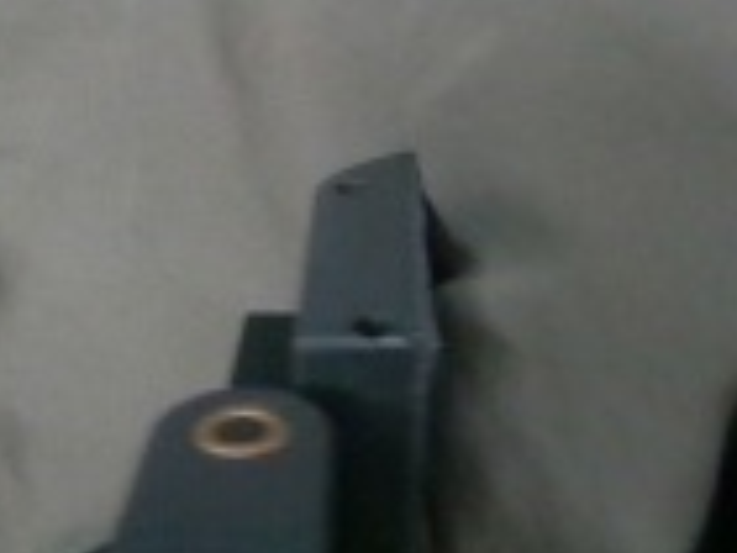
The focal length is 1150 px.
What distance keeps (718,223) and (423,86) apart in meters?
0.033

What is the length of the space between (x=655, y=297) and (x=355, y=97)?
0.145 ft

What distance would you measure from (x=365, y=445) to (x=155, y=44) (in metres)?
0.080

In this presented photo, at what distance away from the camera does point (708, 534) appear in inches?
3.00

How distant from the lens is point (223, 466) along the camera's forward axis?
0.217 ft

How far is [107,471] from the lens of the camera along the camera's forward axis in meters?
0.124

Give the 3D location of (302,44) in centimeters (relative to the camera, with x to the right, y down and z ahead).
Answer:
(-0.7, -2.5, 12.3)

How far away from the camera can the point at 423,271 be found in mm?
81

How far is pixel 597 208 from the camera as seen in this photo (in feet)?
0.285

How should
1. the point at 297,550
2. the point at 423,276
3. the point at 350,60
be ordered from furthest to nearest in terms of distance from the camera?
the point at 350,60, the point at 423,276, the point at 297,550

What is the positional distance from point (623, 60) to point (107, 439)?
0.228 feet

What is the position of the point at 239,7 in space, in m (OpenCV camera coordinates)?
(-0.015, -0.031, 0.131)

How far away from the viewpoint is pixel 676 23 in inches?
3.61

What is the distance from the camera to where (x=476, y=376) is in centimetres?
8.1

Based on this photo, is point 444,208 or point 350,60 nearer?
point 444,208

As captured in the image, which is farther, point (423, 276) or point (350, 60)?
point (350, 60)

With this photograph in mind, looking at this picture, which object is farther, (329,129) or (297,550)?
(329,129)

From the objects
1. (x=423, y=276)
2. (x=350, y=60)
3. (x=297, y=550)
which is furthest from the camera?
(x=350, y=60)

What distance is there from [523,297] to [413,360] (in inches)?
0.56

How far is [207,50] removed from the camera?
133 mm

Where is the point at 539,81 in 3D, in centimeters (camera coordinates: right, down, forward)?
(1.4, -1.6, 9.5)

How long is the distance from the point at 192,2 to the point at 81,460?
0.055 meters

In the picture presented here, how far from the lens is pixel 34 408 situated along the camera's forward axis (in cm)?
13.1
